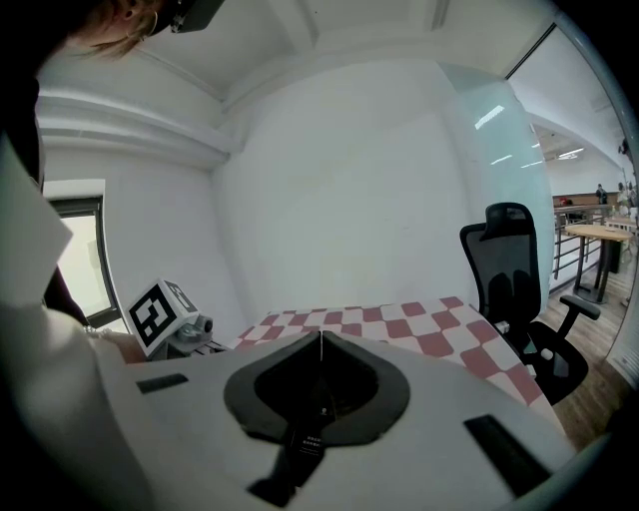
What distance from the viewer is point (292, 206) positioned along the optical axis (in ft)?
3.60

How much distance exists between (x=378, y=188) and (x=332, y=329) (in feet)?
2.87

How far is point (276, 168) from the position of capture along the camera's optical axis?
1071 millimetres

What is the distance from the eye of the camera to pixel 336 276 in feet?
3.64

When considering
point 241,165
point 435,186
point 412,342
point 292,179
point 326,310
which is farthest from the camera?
point 241,165

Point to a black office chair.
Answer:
(513,269)

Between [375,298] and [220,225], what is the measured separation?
1.61 metres

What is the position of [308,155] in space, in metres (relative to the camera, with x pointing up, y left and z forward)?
(0.746, 0.102, 0.978)

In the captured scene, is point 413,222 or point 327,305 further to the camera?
point 327,305

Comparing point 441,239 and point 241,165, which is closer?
point 441,239

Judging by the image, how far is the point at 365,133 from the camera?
0.83 m

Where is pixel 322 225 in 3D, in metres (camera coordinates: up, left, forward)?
(0.233, -0.006, 1.059)

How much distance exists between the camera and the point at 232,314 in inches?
55.00

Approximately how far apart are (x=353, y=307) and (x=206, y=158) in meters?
1.72

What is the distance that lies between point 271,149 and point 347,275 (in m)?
1.18

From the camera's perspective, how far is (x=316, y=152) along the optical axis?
95.7 centimetres

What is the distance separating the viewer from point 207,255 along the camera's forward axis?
1240 millimetres

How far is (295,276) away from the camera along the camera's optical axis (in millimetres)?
1220
